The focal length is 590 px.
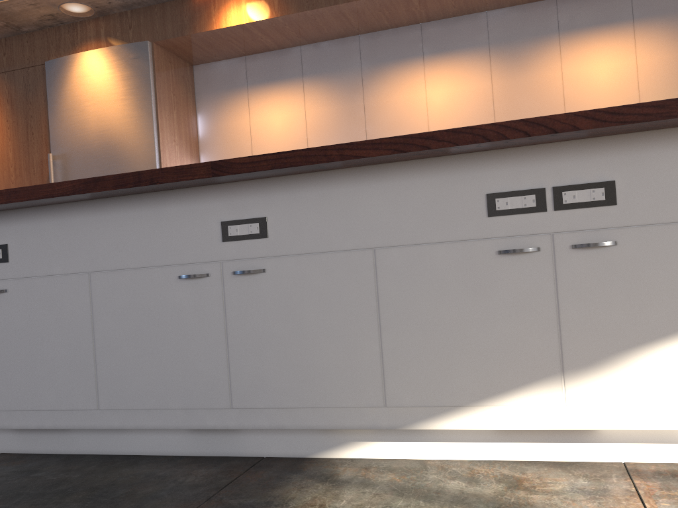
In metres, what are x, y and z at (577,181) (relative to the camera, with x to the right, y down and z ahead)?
(0.59, -0.24, 1.62)

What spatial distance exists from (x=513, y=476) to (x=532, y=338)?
38 cm

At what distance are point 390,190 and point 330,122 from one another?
118 inches

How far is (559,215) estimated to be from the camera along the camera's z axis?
1.63m

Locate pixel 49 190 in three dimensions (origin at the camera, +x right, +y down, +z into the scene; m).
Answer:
(-1.05, -0.25, 1.95)

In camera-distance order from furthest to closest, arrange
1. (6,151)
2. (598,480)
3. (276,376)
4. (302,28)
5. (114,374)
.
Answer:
(6,151) > (302,28) > (114,374) > (276,376) > (598,480)

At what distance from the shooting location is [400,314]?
176 cm

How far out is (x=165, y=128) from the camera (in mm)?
4486

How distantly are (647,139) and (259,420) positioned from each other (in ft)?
4.64

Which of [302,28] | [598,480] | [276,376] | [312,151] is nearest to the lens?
[598,480]

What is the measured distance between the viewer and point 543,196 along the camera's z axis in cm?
164

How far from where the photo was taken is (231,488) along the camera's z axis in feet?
5.48

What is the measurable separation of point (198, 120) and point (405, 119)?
177 centimetres

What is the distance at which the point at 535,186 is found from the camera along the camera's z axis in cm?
165

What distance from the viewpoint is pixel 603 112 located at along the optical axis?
1.49m

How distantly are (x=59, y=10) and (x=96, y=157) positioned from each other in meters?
1.11

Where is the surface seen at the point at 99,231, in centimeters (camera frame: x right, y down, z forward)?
(-92, -12, 204)

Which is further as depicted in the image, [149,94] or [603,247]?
[149,94]

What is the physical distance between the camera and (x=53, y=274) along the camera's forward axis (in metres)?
2.10

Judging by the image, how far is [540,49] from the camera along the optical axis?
4.19 meters

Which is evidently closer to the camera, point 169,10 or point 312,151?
point 312,151

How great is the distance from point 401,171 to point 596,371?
792mm

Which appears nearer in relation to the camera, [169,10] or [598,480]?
[598,480]
